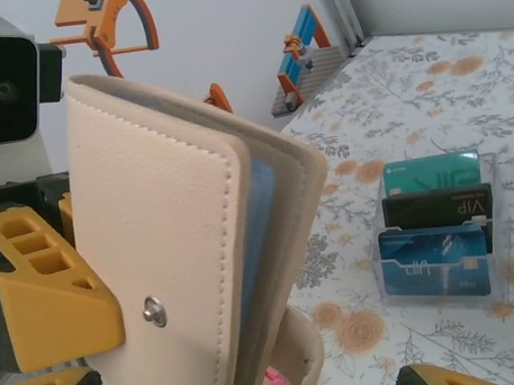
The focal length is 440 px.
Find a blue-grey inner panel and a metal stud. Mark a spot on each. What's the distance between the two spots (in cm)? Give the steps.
Blue-grey inner panel: at (263, 211), depth ≈ 9.6 cm
Metal stud: at (154, 312), depth ≈ 11.6 cm
Difference in the image plane ≈ 3.8 cm
Depth difference = 11.6 − 9.6 = 2.0 cm
Straight-line distance = √(difference in the image plane² + depth difference²) = √(3.8² + 2.0²) = 4.3 cm
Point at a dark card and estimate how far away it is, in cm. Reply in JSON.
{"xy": [438, 206], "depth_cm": 39.0}
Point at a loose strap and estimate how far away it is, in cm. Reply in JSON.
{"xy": [305, 379], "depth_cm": 11.9}
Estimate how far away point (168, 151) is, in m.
0.094
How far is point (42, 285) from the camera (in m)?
0.132
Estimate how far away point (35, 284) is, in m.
0.131
